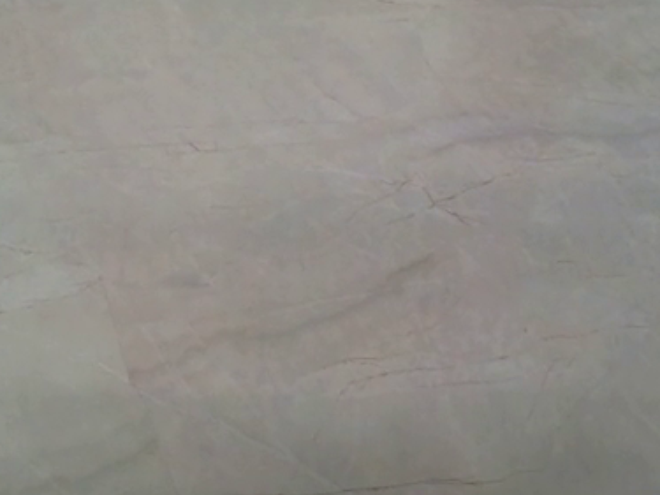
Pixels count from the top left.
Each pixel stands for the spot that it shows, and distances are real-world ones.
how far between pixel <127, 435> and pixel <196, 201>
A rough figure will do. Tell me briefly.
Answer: Pixel <127, 435> and pixel <196, 201> are 0.08 m apart.
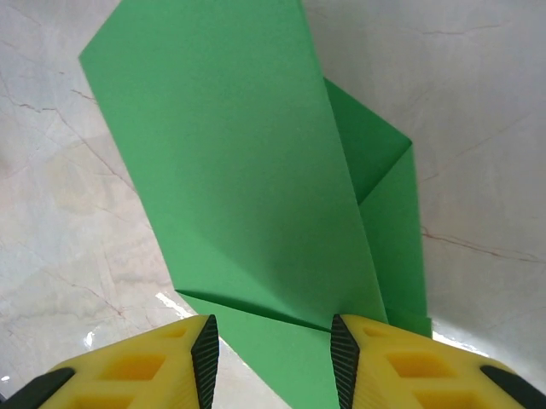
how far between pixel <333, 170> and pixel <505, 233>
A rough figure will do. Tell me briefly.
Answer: Pixel <333, 170> and pixel <505, 233> are 0.05 m apart.
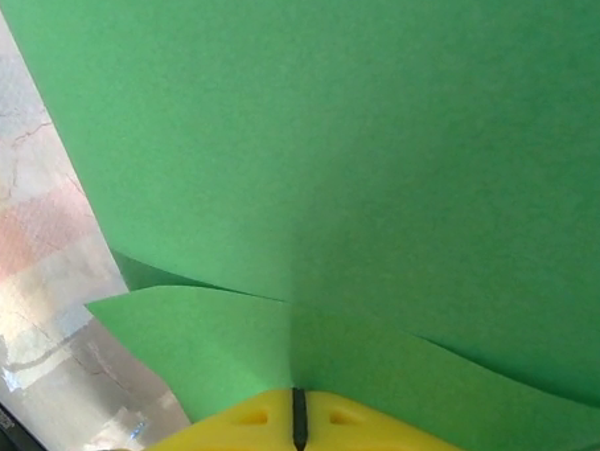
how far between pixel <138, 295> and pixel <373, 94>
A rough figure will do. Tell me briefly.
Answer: Pixel <138, 295> and pixel <373, 94> are 0.07 m apart.
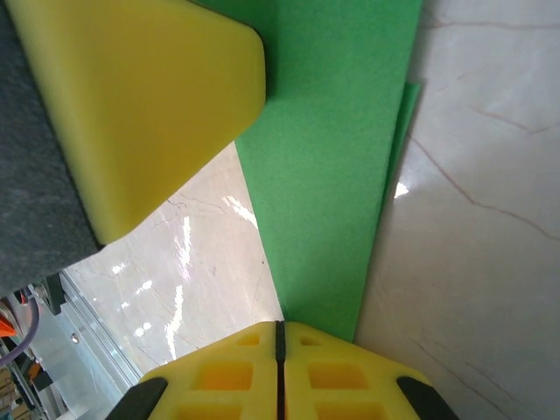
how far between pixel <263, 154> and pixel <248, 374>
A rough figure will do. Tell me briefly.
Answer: Pixel <263, 154> and pixel <248, 374> are 0.05 m apart.
